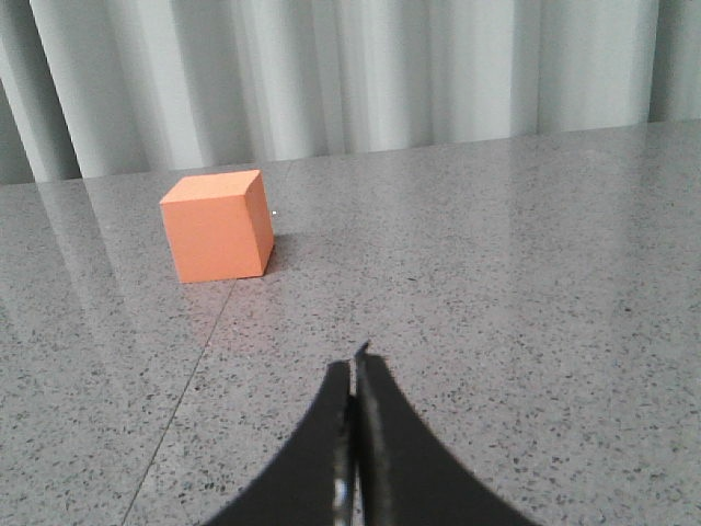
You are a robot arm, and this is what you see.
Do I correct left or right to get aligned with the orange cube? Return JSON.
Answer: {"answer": "left"}
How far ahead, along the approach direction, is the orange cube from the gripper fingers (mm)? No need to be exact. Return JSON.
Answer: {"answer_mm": 255}
